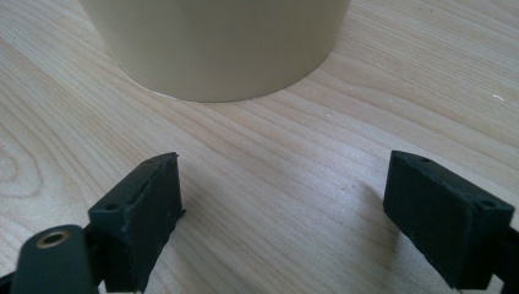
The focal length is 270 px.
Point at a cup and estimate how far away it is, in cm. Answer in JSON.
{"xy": [206, 50], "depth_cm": 10.1}
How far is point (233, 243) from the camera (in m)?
0.095
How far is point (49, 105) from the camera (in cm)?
12.6
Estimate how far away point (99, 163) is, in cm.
11.1
